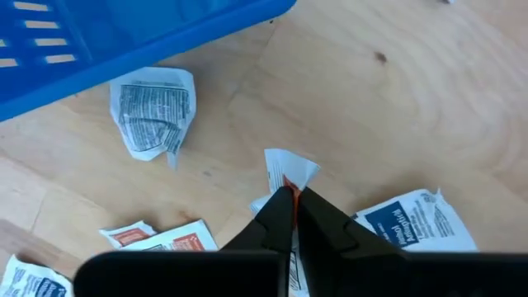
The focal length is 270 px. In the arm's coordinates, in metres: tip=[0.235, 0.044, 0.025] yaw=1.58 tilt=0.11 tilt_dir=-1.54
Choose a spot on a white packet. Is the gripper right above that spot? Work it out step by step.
White packet: pixel (121, 236)
Going straight down, the gripper lands at: (291, 164)
Error right in the image ≈ -0.100 m
Error up in the image ≈ -0.050 m
Image right, in the arm's axes = (cos(yaw), sin(yaw)) = (cos(1.58), sin(1.58)) = (-0.009, 1.000)
Image up, in the arm's axes = (-sin(yaw), cos(yaw)) = (-1.000, -0.009)
Move = error right × image right + error up × image up = -0.100 × (-0.009, 1.000) + (-0.050) × (-1.000, -0.009) = (0.051, -0.100) m
New position = tip + move = (0.235, 0.044) + (0.051, -0.100) = (0.286, -0.056) m
Distance to move = √(0.051² + (-0.100)²) = 0.112 m
Lined up (within 0.02 m)? 0.112 ≥ 0.02, so no
